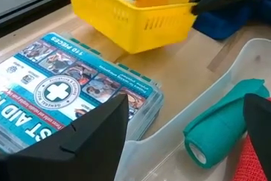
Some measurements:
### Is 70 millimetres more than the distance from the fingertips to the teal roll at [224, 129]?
no

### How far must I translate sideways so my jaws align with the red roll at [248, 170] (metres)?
0.056 metres right

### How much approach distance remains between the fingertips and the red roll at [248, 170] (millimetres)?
54 millimetres

